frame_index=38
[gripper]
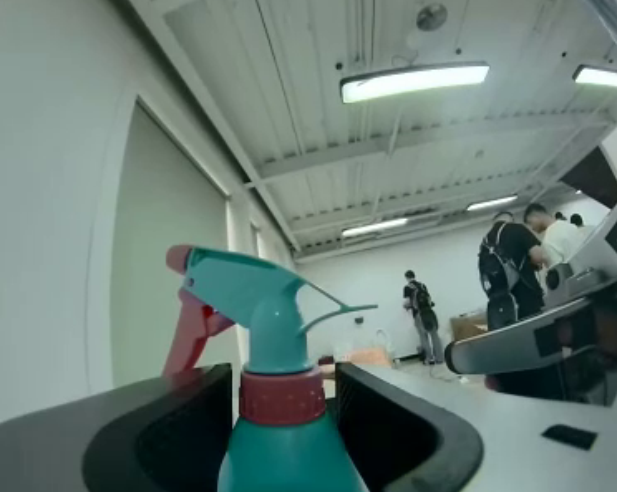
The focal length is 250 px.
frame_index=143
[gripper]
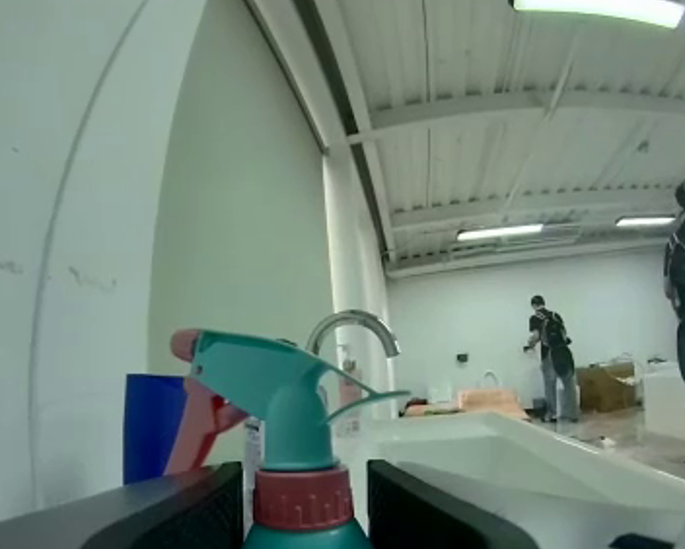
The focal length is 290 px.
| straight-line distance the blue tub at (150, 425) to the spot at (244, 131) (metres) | 1.0 |
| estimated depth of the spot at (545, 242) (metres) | 4.2 |
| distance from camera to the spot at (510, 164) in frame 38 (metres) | 3.7 |
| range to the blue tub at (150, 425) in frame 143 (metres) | 0.1 |
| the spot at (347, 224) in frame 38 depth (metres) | 4.5 |
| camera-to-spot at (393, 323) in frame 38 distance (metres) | 4.7 |
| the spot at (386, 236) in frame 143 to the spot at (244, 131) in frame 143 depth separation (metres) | 3.0 |
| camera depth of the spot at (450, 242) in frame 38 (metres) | 4.9 |
